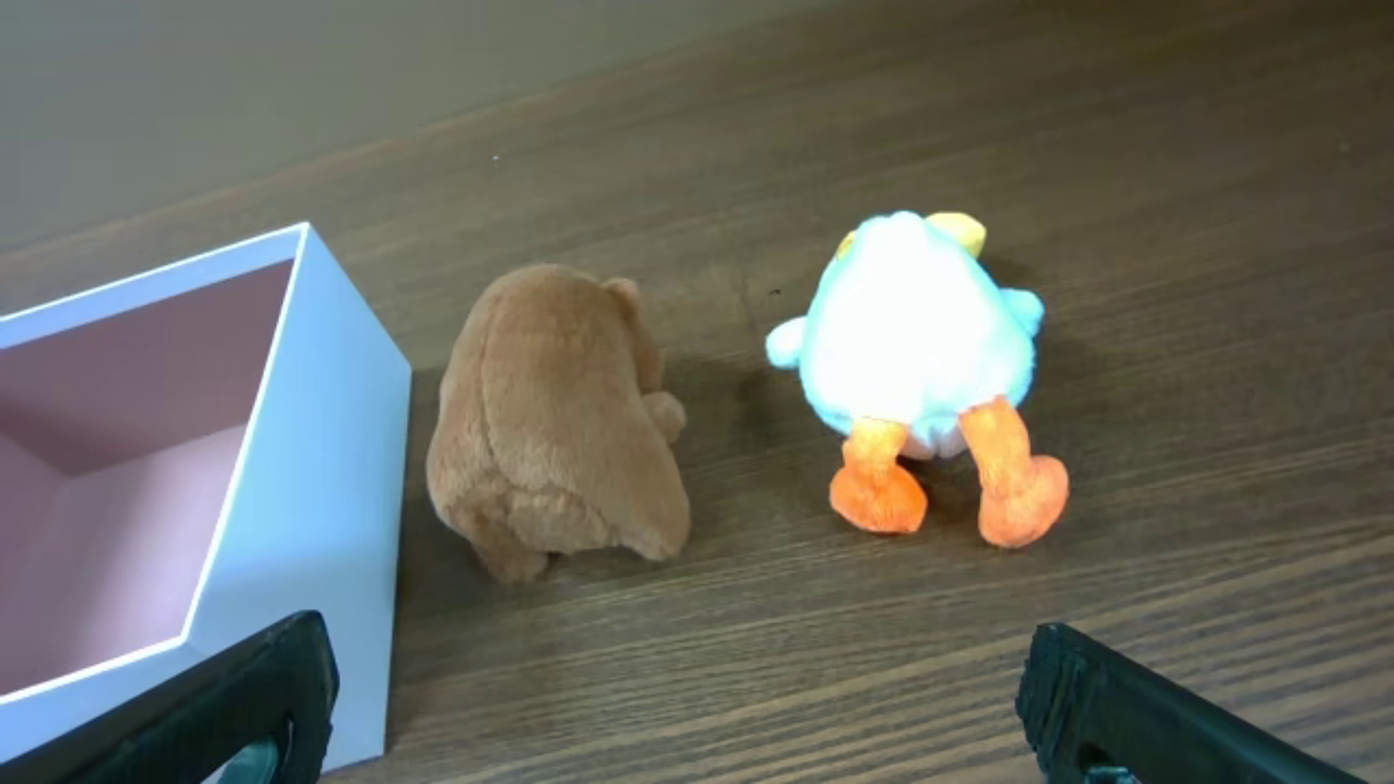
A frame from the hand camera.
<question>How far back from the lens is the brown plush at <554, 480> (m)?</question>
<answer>I'd estimate 0.214 m.</answer>
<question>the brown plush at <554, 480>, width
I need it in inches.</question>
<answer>I'd estimate 3.5 in.</answer>
